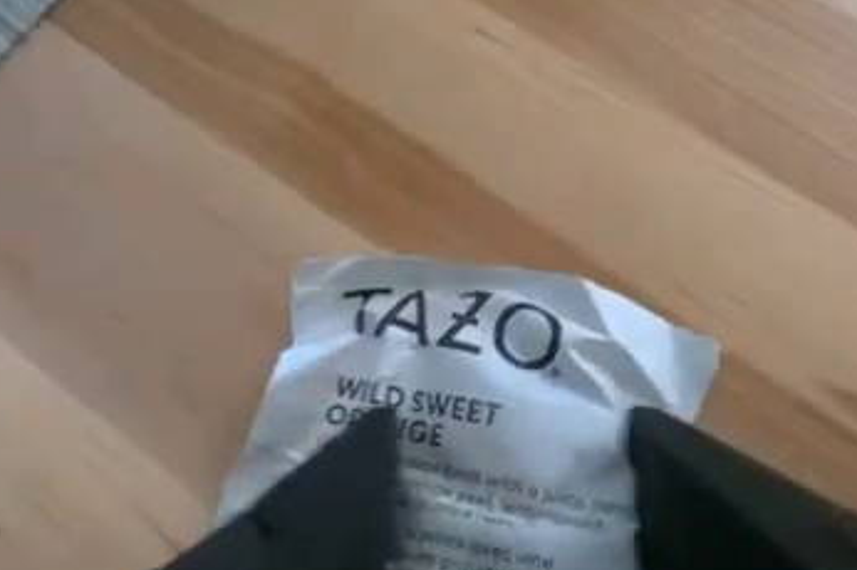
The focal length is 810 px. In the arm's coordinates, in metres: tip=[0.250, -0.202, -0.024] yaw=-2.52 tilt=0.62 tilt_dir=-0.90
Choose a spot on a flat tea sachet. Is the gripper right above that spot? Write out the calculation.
Flat tea sachet: pixel (474, 447)
Spot straight below the gripper: (529, 439)
Gap right in the image ≈ -0.008 m
Gap up in the image ≈ -0.002 m
Image right, in the arm's axes = (cos(yaw), sin(yaw)) = (cos(-2.52), sin(-2.52)) = (-0.813, -0.582)
Image up, in the arm's axes = (-sin(yaw), cos(yaw)) = (0.582, -0.813)
Move = gap right · image right + gap up · image up = -0.008 · (-0.813, -0.582) + (-0.002) · (0.582, -0.813) = (0.005, 0.006) m
Goal = tip + move = (0.250, -0.202) + (0.005, 0.006) = (0.255, -0.196) m
Length of the move = √(0.005² + 0.006²) = 0.008 m
Lined up (within 0.02 m)? 0.008 < 0.02, so yes
